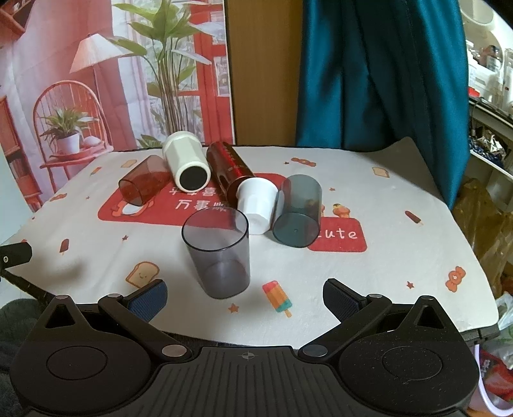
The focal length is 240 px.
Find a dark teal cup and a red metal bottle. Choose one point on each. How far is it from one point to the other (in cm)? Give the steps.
Dark teal cup: at (298, 210), depth ≈ 29.6 cm
Red metal bottle: at (229, 168), depth ≈ 39.8 cm
Gap across the image ≈ 12.1 cm
Depth gap = 39.8 − 29.6 = 10.2 cm
Straight-line distance = √(gap across the image² + depth gap²) = √(12.1² + 10.2²) = 15.8 cm
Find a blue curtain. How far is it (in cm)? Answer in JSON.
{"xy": [378, 74], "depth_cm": 37.0}
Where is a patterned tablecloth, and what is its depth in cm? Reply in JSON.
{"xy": [385, 257], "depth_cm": 30.5}
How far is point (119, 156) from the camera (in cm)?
64.0
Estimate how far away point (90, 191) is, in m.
0.495
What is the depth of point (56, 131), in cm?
72.2
